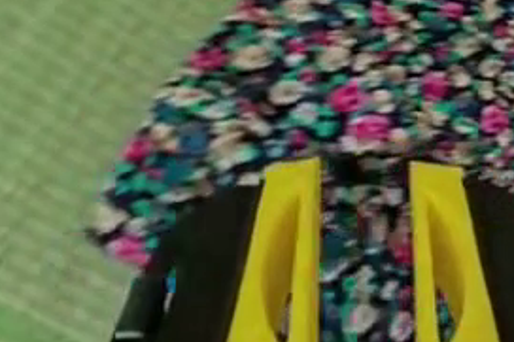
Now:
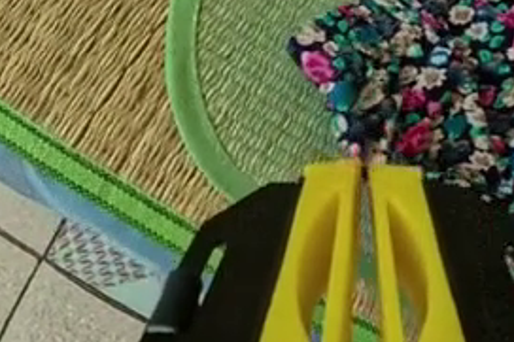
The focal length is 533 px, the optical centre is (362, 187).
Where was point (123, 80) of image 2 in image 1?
out of view
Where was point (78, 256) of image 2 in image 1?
out of view
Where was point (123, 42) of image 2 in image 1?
out of view
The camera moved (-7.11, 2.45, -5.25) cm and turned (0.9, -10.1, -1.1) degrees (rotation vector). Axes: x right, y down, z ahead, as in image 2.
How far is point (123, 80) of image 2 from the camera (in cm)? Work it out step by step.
Same point in image 1: out of view, so can't triangulate
Estimated depth ≈ 20.8 cm
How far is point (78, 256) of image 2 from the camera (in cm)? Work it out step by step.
Same point in image 1: out of view, so can't triangulate
Estimated depth ≈ 66.2 cm
